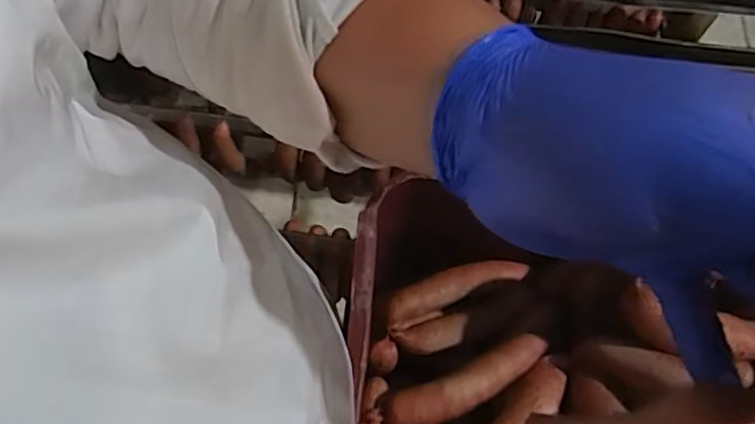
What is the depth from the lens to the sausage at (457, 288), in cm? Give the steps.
Edge pixels: (384, 324), (524, 264)
Real size across the line of sight ≈ 14.6 cm
Size in pixels = √((524 - 384)² + (324 - 264)²) = 152 px
Focal length ≈ 640 px
Depth = focal length · real size / size in pixels = 640 · 14.6 / 152 = 61.5 cm
